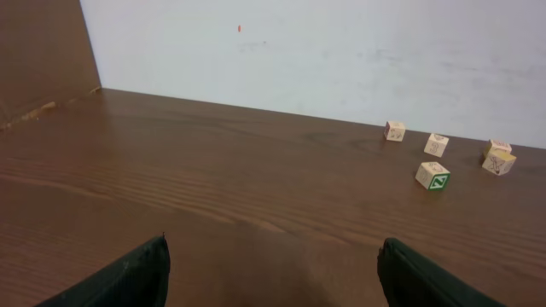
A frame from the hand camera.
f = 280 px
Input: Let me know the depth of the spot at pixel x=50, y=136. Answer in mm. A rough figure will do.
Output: 474 mm
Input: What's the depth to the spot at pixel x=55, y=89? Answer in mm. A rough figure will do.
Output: 561 mm
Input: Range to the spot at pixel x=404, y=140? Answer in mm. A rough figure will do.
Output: 538 mm
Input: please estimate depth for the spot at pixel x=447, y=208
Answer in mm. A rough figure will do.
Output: 373 mm
